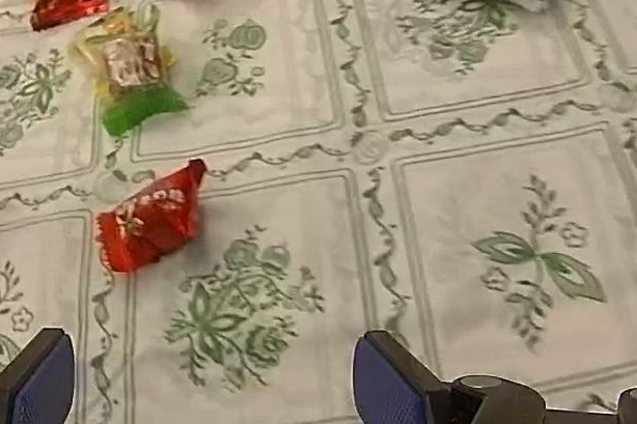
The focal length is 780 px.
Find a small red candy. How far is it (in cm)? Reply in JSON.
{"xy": [153, 222], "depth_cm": 23.7}
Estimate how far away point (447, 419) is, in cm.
9.3
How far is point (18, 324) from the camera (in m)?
0.245
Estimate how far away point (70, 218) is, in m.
0.263
